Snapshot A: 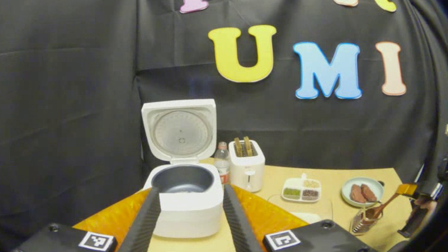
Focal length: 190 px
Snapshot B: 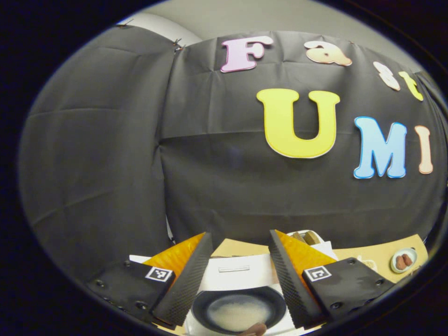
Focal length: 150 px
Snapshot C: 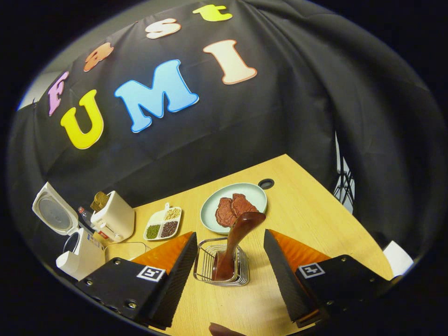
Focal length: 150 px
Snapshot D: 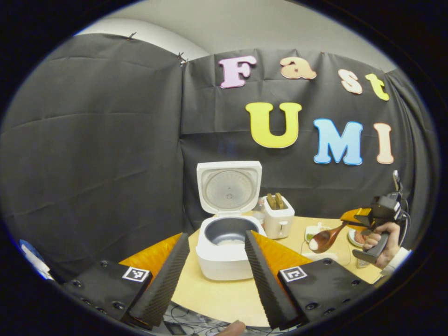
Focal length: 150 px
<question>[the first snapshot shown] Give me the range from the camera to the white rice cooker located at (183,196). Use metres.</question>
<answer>0.470 m.</answer>
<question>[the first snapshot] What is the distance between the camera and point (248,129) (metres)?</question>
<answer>1.050 m.</answer>
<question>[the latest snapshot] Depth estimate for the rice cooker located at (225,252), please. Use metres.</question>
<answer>0.375 m.</answer>
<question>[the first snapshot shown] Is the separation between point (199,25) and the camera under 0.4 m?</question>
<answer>No.</answer>
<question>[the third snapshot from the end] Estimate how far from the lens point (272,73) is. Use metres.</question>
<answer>0.552 m.</answer>
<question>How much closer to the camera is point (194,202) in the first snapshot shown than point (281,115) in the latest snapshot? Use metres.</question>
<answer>0.434 m.</answer>
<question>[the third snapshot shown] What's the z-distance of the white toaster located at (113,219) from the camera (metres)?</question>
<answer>0.413 m.</answer>
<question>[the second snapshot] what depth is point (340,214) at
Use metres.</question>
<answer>0.505 m.</answer>
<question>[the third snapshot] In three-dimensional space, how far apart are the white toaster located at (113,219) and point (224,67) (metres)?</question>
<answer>0.843 m.</answer>
